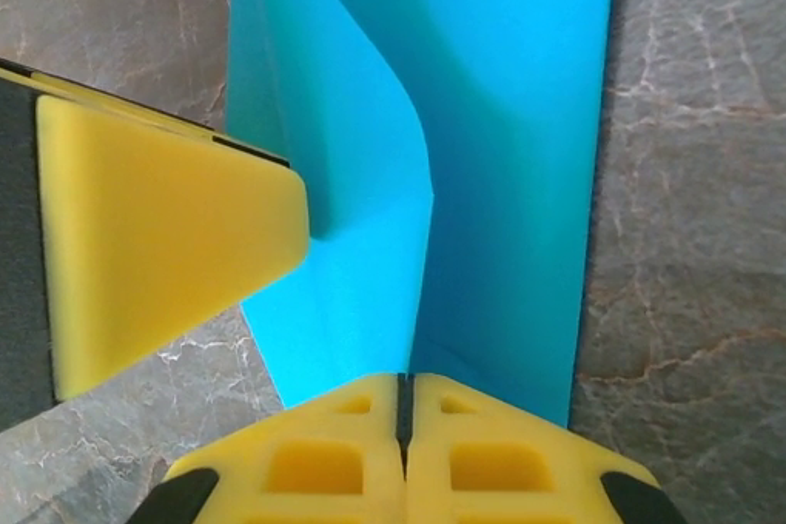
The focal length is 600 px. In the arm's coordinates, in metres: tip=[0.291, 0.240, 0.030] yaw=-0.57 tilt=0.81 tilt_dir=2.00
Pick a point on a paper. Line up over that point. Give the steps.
Paper: pixel (512, 43)
Where the gripper would land: (456, 382)
Error right in the image ~ 0.011 m
Error up in the image ~ 0.056 m
Image right, in the arm's axes = (cos(yaw), sin(yaw)) = (cos(-0.57), sin(-0.57)) = (0.842, -0.540)
Image up, in the arm's axes = (-sin(yaw), cos(yaw)) = (0.540, 0.842)
Move = error right * image right + error up * image up = 0.011 * (0.842, -0.540) + 0.056 * (0.540, 0.842) = (0.040, 0.041) m
Goal = tip + move = (0.291, 0.240) + (0.040, 0.041) = (0.331, 0.281) m
Length of the move = sqrt(0.040**2 + 0.041**2) = 0.057 m
Already lined up (within 0.02 m)? 0.057 >= 0.02, so no
